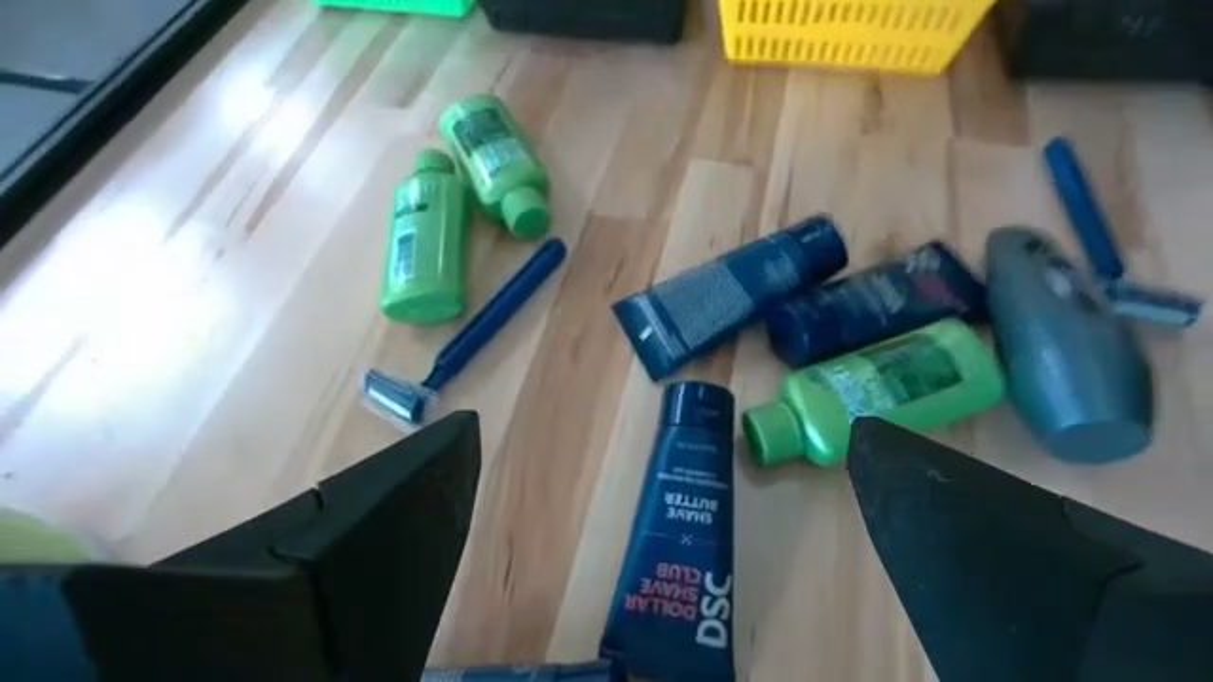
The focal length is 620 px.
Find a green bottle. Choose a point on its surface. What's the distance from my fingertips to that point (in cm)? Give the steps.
Where the fingertips would meet: pixel (667, 453), depth ≈ 11.0 cm
Green bottle: pixel (920, 379), depth ≈ 23.7 cm
Ahead = object depth - fingertip depth = 23.7 - 11.0 = 12.7 cm
Right of the fingertips ≈ 11.0 cm
Down from the fingertips ≈ -0.6 cm
Distance = sqrt(ahead^2 + right^2 + down^2) = sqrt(12.7^2 + 11.0^2 + (-0.6)^2) = 16.8 cm
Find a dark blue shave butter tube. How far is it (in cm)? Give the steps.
Position in the image: (679, 319)
Edges: (632, 344), (842, 239)
Size in the image = sqrt((842 - 632)^2 + (344 - 239)^2) = 235 px
True size ≈ 10.4 cm
Depth = focal length * true size / size in the image = 620 * 10.4 / 235 = 27.4 cm
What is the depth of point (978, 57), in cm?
37.4
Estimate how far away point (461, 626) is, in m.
0.225
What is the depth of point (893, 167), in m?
0.330
